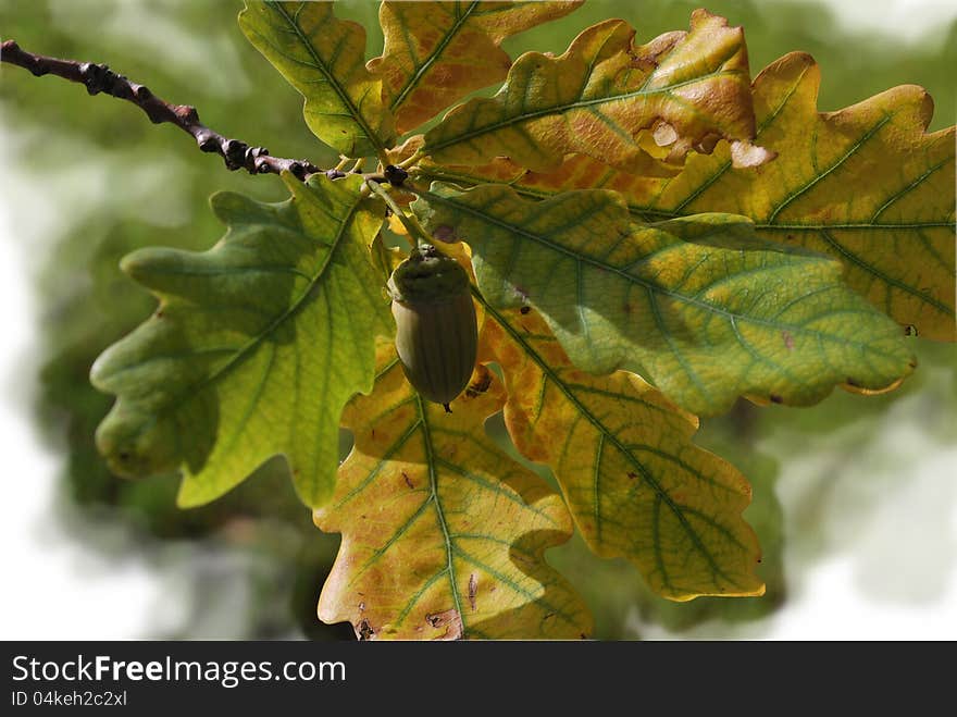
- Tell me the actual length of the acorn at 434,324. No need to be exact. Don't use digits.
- Three centimetres.
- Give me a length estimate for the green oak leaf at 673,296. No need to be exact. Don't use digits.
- Eight centimetres.
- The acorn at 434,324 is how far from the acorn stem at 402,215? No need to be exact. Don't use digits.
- Two centimetres.
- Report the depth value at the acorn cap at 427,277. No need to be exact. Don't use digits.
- Twenty-seven centimetres.
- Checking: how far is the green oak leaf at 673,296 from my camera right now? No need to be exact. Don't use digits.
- Twenty-six centimetres.
